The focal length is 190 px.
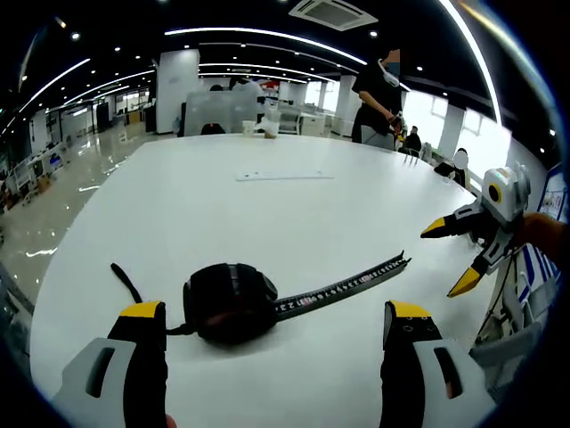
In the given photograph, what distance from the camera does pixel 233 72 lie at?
16.457 feet

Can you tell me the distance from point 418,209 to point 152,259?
2.337 feet

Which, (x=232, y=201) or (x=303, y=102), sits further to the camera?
(x=303, y=102)

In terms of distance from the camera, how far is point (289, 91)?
5.415m

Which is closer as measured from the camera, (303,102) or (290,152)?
(290,152)

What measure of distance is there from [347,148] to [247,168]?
0.741 meters

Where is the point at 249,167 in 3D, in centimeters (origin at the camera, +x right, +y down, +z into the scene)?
(-9.6, -15.7, 56.8)

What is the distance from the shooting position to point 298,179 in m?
0.530

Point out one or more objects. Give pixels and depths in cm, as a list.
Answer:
- white desk [268,215]: 37.0 cm
- white power strip [283,175]: 54.4 cm
- thin black strap [126,281]: 19.3 cm
- black tape measure [230,302]: 13.1 cm
- person [378,94]: 110.1 cm

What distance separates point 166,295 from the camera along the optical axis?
20.0 centimetres

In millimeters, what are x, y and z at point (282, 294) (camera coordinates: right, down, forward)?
(3, 100, 232)

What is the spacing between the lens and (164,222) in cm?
31.3

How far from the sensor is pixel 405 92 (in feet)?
13.520

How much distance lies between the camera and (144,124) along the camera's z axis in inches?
151.41

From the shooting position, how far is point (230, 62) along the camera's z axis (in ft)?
14.893

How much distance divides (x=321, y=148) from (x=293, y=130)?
8.025ft

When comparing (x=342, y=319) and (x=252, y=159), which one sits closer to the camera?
(x=342, y=319)

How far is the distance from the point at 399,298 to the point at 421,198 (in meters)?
0.557
